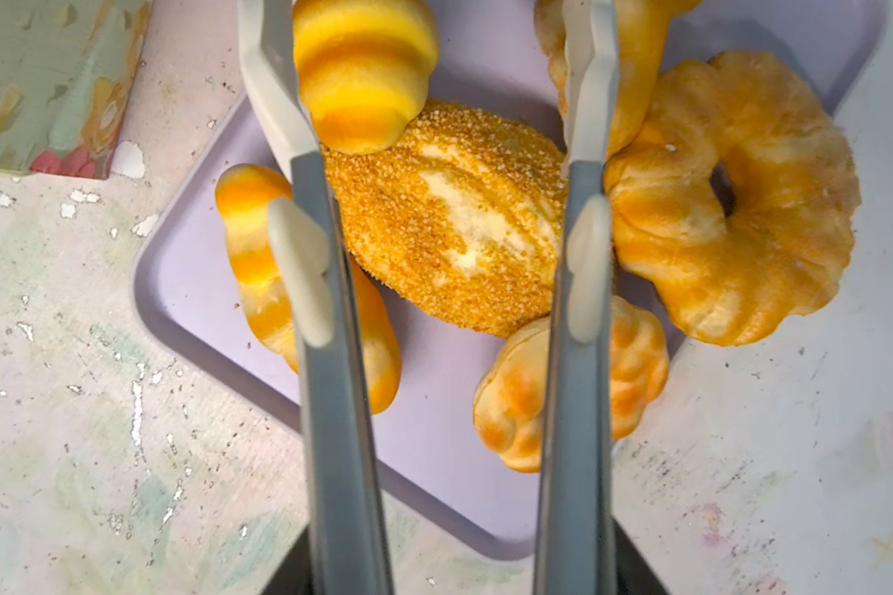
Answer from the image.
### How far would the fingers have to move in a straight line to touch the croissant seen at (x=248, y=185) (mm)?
~199 mm.

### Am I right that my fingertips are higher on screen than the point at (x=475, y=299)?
No.

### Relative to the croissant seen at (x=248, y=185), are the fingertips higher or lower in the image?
Lower.

